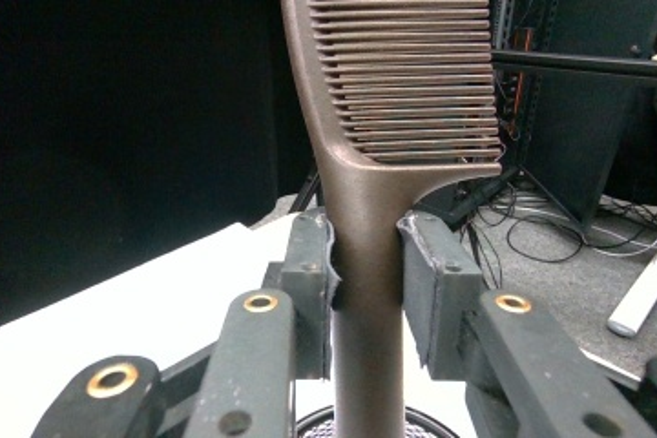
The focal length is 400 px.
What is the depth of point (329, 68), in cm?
9.3
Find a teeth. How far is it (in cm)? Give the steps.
Pixel: (404, 50)
Opposite edges: (327, 81), (491, 81)
Size in pixels = 491 - 327 = 164 px
Actual size ≈ 3.9 cm
Depth = focal length * actual size / size in pixels = 400 * 3.9 / 164 = 9.5 cm
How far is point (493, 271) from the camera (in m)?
1.420
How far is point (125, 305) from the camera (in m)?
0.363
